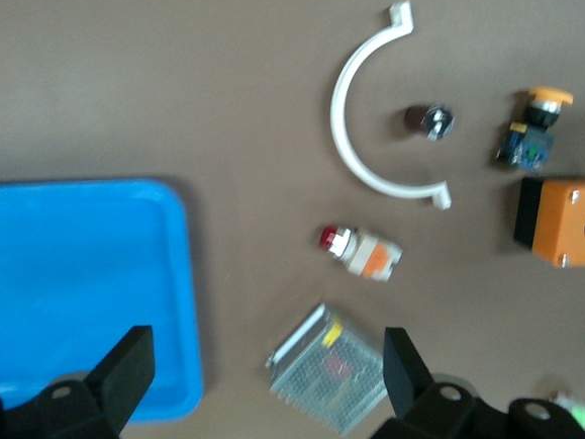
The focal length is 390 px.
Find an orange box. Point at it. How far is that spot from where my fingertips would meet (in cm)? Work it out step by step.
Where the fingertips would meet: at (268, 348), depth ≈ 16.4 cm
Orange box: at (565, 215), depth ≈ 37.0 cm
Forward = object depth − fingertip depth = 37.0 − 16.4 = 20.6 cm
Right of the fingertips ≈ 27.0 cm
Down from the fingertips ≈ -4.8 cm
Straight-line distance = √(forward² + right² + down²) = √(20.6² + 27.0² + (-4.8)²) = 34.3 cm
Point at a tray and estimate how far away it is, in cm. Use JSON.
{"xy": [75, 262], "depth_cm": 39.6}
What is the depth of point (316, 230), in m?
0.412
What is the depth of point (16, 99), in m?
0.356
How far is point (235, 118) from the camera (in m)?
0.377
